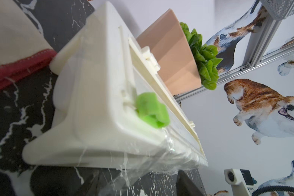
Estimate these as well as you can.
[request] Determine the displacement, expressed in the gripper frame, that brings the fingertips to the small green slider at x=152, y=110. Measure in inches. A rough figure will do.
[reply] 0 right, 2 up and 0 back
